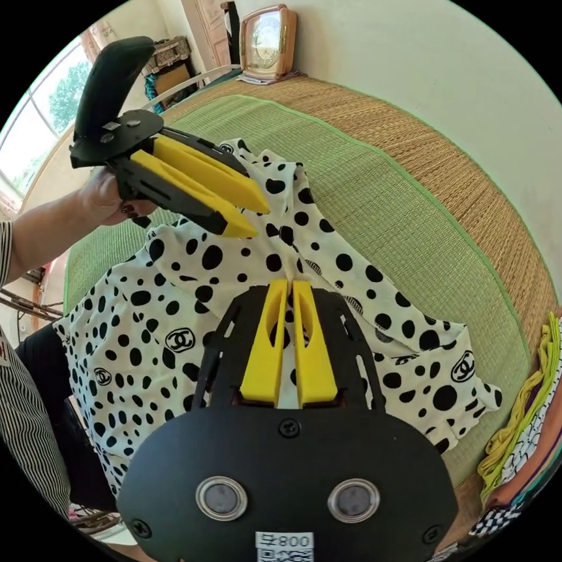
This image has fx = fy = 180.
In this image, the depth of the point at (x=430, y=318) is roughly 14.6 cm.
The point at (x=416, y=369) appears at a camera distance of 12.9 cm.
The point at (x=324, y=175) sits 21.6 cm from the camera.
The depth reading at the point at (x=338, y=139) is 24.2 cm.
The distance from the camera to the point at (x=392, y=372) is 13.3 cm.
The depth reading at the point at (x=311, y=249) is 18.8 cm.
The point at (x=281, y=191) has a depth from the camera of 18.3 cm.
